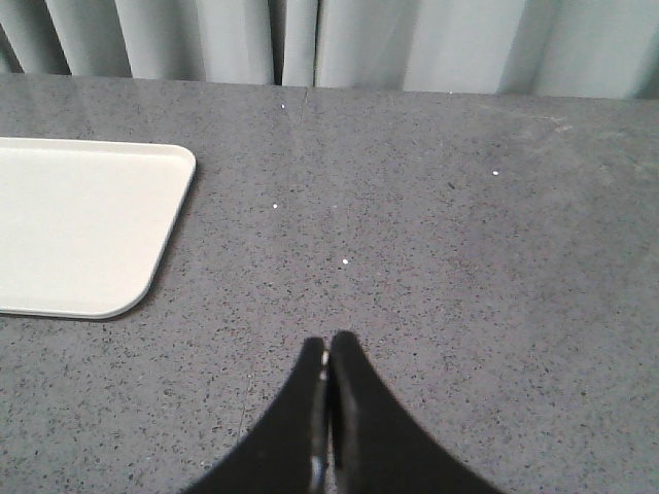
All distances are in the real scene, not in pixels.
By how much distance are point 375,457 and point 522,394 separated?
0.330 metres

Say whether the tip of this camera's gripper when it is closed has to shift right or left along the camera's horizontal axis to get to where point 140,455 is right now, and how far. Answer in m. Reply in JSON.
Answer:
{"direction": "left", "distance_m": 0.122}

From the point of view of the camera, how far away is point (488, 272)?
0.437 m

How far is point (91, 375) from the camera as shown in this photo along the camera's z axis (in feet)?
1.196

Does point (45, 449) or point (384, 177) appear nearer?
point (45, 449)

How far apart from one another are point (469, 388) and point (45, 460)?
283 mm

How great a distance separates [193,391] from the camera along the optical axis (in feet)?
1.171

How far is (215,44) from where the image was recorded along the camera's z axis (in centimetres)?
63.7

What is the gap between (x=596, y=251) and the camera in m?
0.456

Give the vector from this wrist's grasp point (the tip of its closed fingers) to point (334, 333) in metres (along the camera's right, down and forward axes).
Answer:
(0.003, 0.044, 0.274)

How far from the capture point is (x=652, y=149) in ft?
1.854

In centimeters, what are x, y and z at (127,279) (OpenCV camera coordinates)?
(-16.6, 3.7, 42.4)

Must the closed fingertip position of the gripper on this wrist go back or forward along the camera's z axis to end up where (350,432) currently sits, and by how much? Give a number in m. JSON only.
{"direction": "back", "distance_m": 0.040}

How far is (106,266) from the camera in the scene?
1.423 feet

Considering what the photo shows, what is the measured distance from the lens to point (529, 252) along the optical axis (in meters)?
0.454

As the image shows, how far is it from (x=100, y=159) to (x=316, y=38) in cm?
29.2

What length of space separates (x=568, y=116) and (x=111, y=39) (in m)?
0.576

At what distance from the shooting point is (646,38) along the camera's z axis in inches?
23.36

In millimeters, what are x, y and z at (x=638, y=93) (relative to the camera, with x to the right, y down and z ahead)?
(393, -179, 643)

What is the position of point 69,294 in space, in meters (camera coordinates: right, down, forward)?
(-0.207, 0.048, 0.412)

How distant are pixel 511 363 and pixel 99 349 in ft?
1.000

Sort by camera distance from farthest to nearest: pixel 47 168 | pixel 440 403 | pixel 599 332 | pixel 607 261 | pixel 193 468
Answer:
pixel 47 168 > pixel 607 261 > pixel 599 332 > pixel 440 403 > pixel 193 468

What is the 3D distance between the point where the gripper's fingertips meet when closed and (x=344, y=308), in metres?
0.293

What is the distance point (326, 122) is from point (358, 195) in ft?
0.432

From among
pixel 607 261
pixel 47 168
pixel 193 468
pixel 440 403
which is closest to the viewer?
pixel 193 468

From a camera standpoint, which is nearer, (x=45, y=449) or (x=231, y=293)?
(x=45, y=449)

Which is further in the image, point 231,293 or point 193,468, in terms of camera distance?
point 231,293
